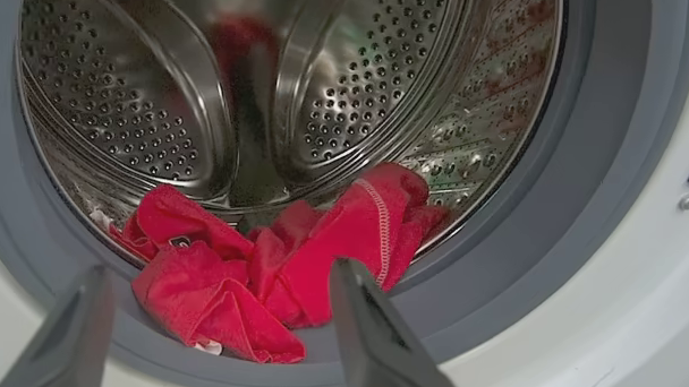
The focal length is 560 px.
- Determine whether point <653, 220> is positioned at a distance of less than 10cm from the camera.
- no
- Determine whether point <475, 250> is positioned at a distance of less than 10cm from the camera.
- no
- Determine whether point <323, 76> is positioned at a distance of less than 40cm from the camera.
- no
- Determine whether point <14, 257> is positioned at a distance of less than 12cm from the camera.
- no
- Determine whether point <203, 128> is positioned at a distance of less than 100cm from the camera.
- yes
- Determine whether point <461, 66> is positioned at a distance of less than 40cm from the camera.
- no
